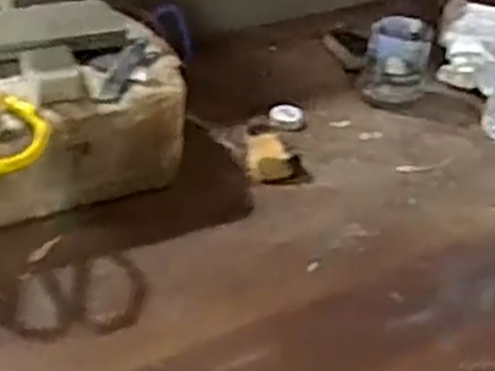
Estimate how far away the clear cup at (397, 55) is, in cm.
87.2
